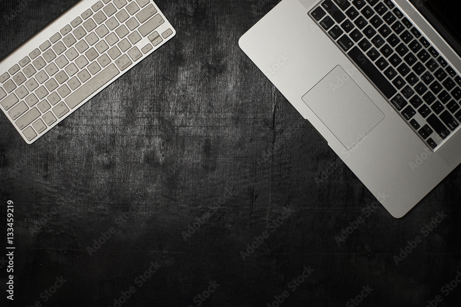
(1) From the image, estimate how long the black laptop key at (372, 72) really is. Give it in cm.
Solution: 9.1 cm.
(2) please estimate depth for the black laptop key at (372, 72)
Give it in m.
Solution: 0.553 m.
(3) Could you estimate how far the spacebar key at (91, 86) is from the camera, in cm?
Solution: 58.0 cm.
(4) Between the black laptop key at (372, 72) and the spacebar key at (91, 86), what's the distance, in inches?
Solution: 16.5 in.
